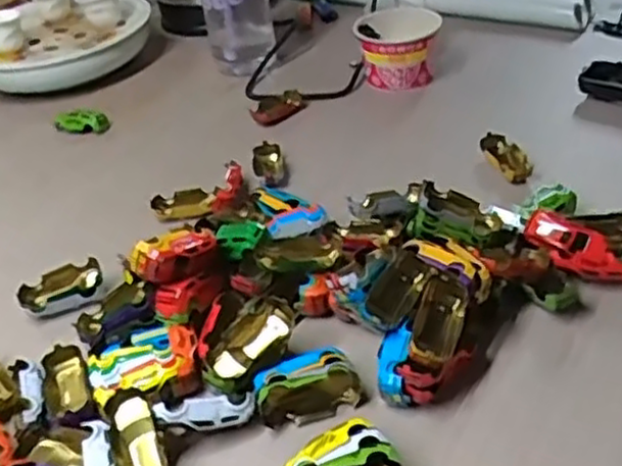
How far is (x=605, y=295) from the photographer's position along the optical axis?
528 mm

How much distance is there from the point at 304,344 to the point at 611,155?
14.73 inches

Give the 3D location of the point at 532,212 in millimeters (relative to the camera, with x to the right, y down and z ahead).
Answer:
(170, -16, 568)

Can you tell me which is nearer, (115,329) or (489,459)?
(489,459)

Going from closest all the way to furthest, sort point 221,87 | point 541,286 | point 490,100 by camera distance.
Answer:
point 541,286, point 490,100, point 221,87

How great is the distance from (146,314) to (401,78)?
411 millimetres

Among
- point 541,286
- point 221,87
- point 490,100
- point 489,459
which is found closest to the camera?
point 489,459

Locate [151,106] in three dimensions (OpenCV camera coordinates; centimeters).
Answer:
(-18.9, -15.0, 88.8)

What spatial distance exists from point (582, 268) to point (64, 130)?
1.926ft

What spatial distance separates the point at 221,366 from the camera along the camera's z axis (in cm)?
50.6

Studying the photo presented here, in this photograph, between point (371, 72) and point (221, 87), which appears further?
point (221, 87)

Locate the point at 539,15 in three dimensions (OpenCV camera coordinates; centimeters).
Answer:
(25.7, -24.4, 82.8)

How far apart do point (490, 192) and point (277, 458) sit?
33.1 centimetres

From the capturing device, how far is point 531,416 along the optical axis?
0.489 meters

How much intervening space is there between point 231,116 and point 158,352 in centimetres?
40.2

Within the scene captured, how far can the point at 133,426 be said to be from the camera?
0.475 metres

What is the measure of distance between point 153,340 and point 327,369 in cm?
12.9

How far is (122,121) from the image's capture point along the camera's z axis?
878 millimetres

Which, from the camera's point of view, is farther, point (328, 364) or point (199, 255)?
point (199, 255)

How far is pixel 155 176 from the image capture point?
0.838m

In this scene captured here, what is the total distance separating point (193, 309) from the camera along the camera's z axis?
0.540m

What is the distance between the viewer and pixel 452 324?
0.497 m

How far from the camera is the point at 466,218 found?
22.39 inches
